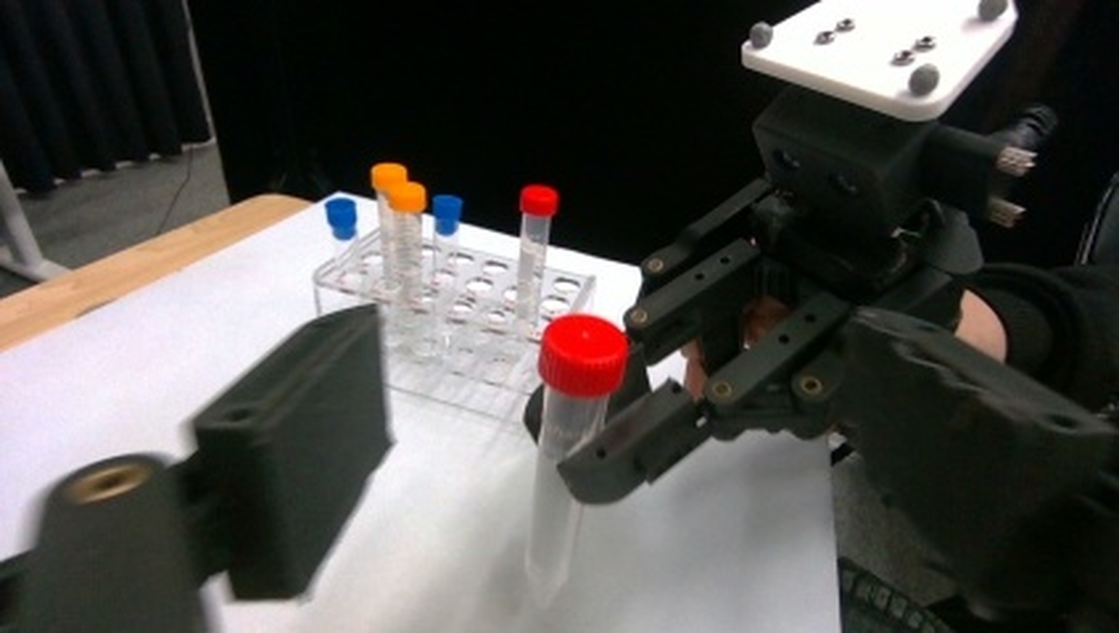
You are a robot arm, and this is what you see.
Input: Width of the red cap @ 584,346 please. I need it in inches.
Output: 0.8 inches
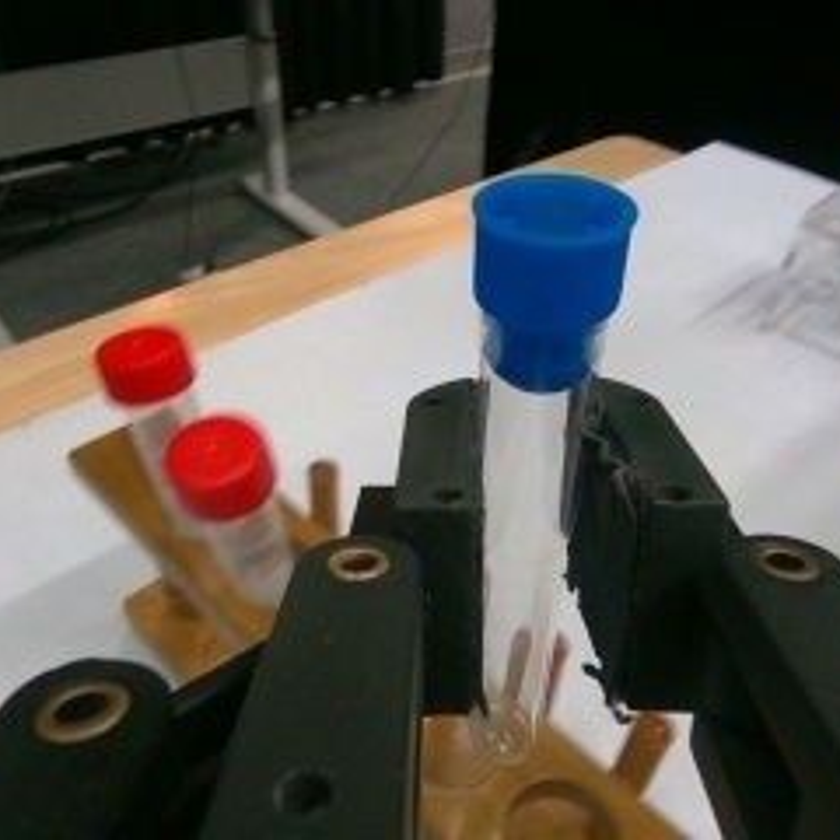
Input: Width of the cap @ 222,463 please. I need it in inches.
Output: 0.7 inches
